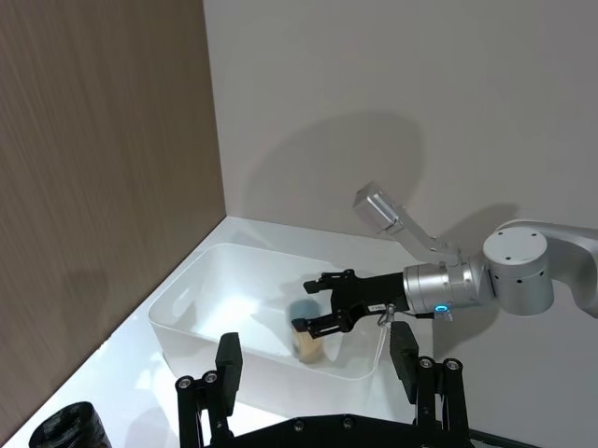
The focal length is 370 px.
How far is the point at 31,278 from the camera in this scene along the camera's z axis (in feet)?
1.477

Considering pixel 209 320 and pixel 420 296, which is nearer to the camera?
pixel 420 296

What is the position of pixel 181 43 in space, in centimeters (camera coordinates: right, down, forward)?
(-21.7, -32.0, 66.8)

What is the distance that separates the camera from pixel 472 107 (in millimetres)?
660

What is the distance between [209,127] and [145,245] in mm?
301

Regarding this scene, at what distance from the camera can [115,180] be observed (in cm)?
56.0

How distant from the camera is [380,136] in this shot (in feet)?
2.411

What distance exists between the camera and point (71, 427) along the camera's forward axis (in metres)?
0.293

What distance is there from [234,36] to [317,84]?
0.190m

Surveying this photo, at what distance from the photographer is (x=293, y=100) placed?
0.753 meters

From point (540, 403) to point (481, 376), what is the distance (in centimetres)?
15.8

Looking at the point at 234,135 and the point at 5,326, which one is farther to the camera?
the point at 234,135

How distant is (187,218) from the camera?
0.774 meters

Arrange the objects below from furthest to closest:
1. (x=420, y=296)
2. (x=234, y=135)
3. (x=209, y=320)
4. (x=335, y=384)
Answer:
(x=234, y=135), (x=209, y=320), (x=420, y=296), (x=335, y=384)

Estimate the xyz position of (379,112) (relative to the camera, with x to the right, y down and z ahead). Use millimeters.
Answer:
(153, -206, 713)

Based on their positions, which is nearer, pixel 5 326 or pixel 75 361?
pixel 5 326

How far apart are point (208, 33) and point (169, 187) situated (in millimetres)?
324

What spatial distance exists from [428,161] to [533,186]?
0.199m

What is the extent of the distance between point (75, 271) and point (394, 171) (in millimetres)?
592

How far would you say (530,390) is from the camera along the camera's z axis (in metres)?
0.925

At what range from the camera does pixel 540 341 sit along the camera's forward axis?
33.49 inches

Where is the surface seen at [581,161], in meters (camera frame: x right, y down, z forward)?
(0.500, -0.101, 0.649)

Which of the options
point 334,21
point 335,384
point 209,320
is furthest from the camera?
point 334,21
